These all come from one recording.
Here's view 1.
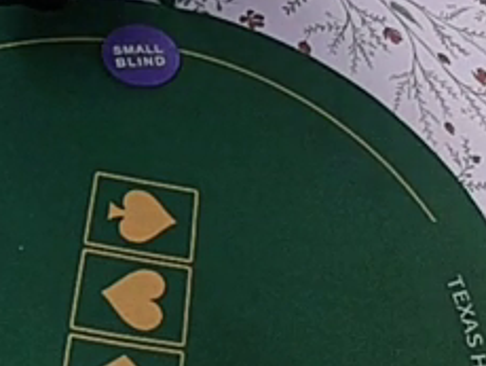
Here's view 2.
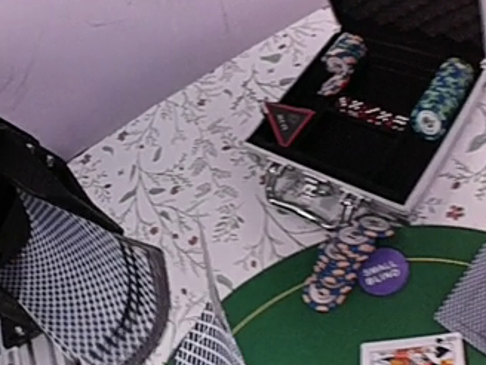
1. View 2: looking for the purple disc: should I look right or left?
right
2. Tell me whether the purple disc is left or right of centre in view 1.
left
